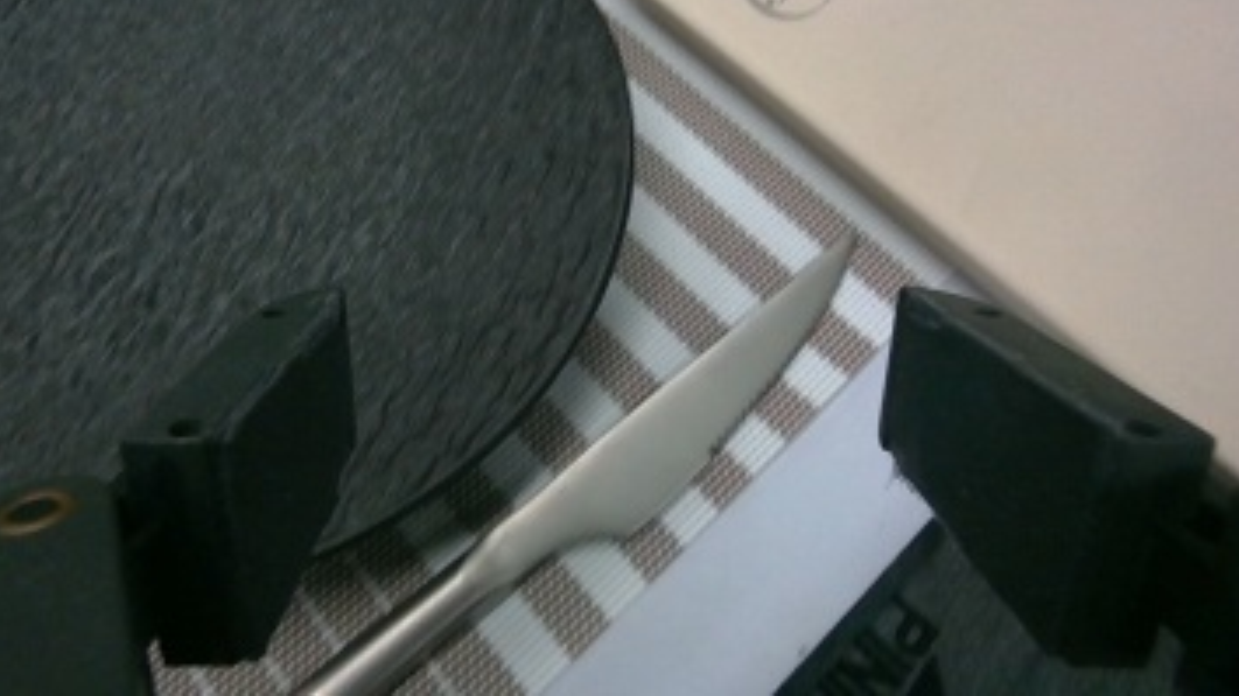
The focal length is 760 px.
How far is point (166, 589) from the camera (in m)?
0.068
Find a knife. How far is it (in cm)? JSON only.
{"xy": [624, 477], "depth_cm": 17.6}
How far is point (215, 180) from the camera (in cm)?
19.3
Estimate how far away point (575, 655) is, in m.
0.163
